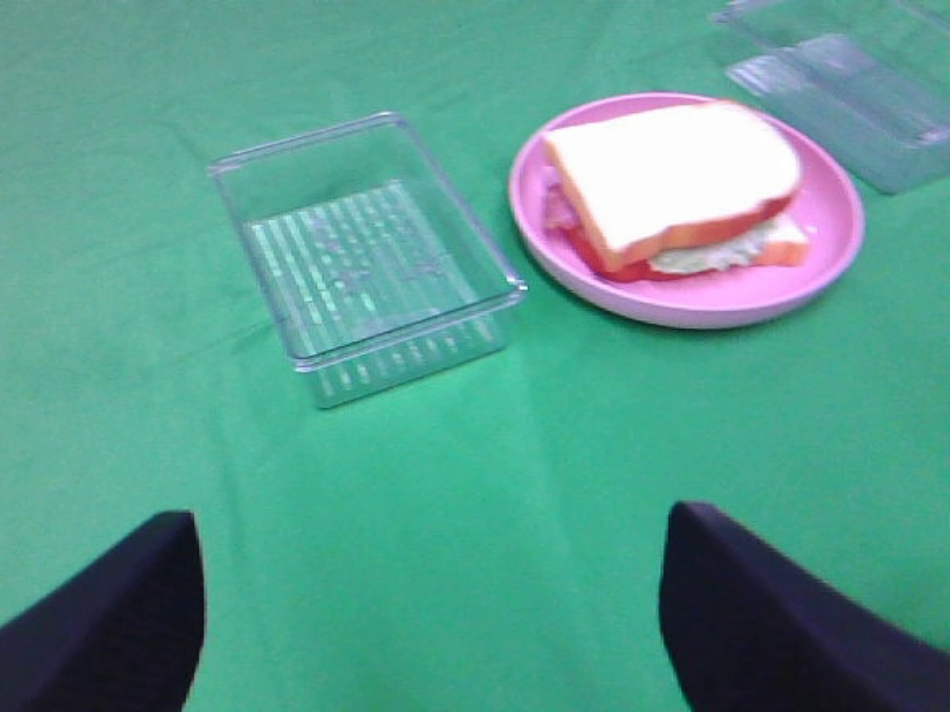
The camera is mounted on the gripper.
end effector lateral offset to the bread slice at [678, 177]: Right 15.4 centimeters
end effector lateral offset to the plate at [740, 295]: Right 19.1 centimeters
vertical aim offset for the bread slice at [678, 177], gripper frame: Up 0.1 centimeters
